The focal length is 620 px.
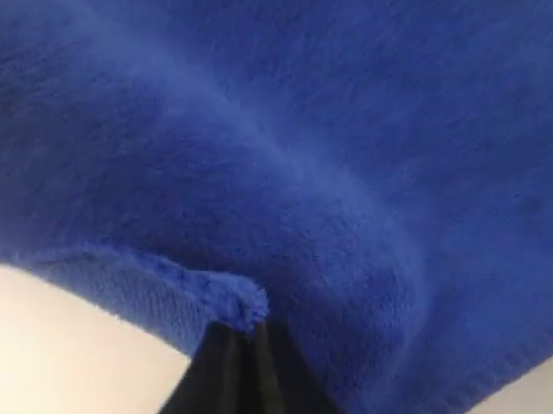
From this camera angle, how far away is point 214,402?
86 mm

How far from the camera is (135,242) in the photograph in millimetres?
142

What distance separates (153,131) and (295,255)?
0.044m

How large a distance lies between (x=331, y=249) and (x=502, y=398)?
94 mm

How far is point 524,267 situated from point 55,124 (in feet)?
0.416

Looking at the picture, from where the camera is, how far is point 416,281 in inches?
6.39

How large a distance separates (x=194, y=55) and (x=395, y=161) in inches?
2.27

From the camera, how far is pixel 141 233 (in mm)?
142

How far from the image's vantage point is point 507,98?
0.544 ft

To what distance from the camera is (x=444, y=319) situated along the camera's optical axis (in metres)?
0.169

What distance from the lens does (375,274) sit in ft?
0.507

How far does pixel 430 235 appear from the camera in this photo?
16.6 centimetres

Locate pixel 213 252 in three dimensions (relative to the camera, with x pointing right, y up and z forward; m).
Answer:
(-0.015, -0.011, 0.144)

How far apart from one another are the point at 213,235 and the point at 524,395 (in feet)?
0.411

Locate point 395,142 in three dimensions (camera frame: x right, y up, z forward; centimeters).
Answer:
(3.0, 1.7, 16.0)

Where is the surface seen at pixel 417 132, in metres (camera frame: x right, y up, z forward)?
(0.036, 0.019, 0.161)

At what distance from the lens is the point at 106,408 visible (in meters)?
0.163

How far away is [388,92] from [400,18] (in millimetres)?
18
